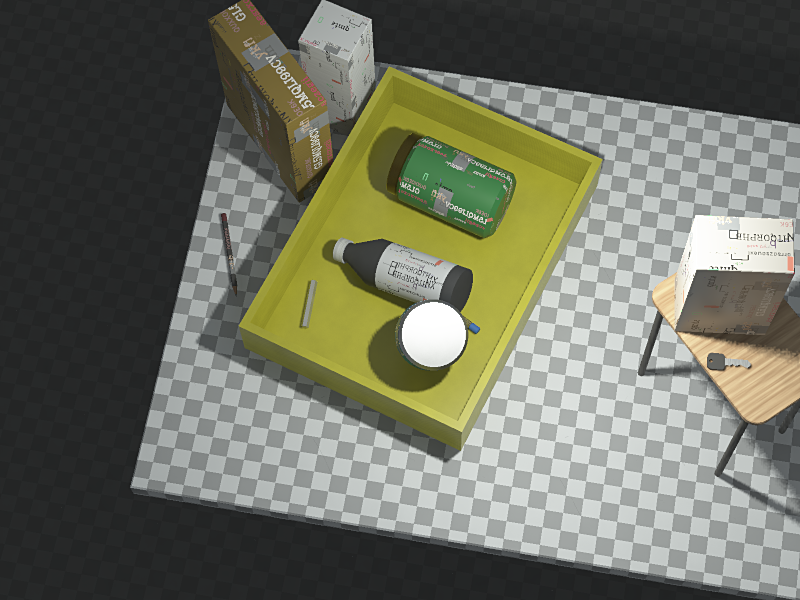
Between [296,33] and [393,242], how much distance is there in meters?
1.06

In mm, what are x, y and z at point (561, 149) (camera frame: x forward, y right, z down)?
(2186, 203, -189)

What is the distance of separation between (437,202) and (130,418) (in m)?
0.90

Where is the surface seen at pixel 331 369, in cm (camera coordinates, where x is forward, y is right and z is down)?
(207.9, -8.2, 8.3)

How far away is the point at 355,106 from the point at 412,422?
0.41m

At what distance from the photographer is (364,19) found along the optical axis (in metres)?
2.11

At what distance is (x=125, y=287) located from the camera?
2.95 m

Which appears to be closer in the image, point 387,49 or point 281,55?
point 281,55

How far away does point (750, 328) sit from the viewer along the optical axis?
1.89 metres

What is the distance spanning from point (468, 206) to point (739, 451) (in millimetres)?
445

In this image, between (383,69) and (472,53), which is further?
(472,53)

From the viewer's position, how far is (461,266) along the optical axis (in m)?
2.13

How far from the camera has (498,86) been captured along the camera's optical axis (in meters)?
2.31

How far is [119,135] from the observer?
305.6 cm

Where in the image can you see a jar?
(451,184)

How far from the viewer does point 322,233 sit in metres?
2.23

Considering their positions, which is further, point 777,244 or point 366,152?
point 366,152

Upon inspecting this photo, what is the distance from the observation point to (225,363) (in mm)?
2164
